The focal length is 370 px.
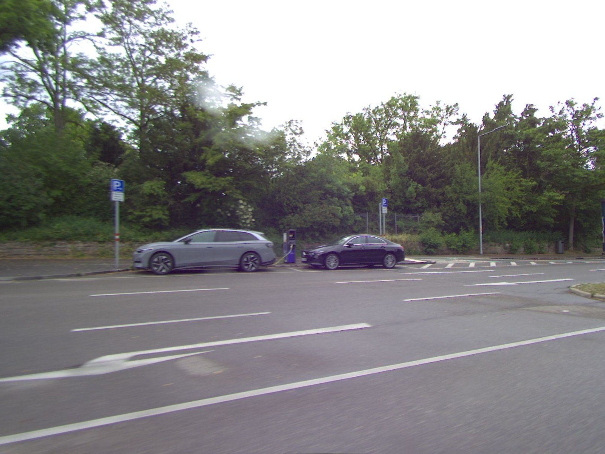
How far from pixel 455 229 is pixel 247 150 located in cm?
1772

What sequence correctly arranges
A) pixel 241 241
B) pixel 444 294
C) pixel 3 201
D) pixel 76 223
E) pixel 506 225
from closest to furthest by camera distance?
pixel 444 294
pixel 241 241
pixel 3 201
pixel 76 223
pixel 506 225

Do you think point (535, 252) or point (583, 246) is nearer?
point (535, 252)

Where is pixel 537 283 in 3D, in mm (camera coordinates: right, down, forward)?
(6906, 1599, 10507)

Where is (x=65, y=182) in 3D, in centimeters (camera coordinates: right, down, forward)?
(-1193, -217, 1973)

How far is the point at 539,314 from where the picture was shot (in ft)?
21.0

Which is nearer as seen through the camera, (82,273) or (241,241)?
(82,273)

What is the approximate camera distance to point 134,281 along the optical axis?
33.6 ft

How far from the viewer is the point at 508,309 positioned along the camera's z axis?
266 inches

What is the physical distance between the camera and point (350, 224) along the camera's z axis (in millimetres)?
26697

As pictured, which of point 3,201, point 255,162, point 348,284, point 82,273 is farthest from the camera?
point 255,162

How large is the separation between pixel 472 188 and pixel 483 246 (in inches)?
160

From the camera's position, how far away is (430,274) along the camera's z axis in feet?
40.9

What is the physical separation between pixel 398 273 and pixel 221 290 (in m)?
6.52

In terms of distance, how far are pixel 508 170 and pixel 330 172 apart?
52.3ft

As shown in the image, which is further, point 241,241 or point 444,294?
point 241,241

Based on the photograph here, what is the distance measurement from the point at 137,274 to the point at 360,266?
8.00m

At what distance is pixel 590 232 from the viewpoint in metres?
32.3

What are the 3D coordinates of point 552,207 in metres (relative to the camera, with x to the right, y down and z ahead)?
(20.07, -1.54, 28.59)

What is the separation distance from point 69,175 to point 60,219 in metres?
2.68

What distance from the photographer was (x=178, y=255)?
12876mm

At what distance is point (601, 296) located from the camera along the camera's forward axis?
8.33m

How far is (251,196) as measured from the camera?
2210cm
